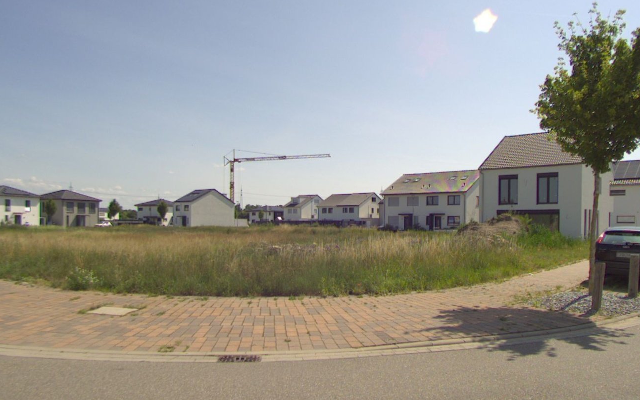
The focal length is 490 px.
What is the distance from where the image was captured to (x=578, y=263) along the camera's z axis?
17.8 meters

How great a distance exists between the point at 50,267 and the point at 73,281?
8.18 ft

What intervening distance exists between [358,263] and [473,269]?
119 inches

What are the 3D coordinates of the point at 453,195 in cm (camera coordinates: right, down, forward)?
(1920, -52, 7098)

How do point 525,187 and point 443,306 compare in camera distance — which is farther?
point 525,187

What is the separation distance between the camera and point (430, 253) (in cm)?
1428

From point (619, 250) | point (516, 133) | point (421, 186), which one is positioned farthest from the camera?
point (421, 186)

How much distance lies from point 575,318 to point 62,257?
13.0 m

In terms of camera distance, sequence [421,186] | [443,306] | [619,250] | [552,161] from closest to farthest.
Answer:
[443,306]
[619,250]
[552,161]
[421,186]

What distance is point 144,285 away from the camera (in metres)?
10.2

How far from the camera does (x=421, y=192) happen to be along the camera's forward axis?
74007 millimetres

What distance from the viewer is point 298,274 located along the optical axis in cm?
1031

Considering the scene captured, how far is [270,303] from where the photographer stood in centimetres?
896

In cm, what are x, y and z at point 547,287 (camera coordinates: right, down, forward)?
(533, 198, 1146)

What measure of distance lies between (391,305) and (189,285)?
413 cm

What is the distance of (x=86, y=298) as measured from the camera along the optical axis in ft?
31.1

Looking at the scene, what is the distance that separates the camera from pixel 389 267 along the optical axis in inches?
472

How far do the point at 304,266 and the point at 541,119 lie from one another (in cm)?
607

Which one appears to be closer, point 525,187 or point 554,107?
point 554,107

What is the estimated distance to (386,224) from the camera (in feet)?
250

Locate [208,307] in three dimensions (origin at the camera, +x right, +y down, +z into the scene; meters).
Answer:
(-2.00, 1.85, 8.67)

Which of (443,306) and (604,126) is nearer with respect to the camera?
(443,306)

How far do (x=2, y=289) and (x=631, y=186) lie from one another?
62564mm
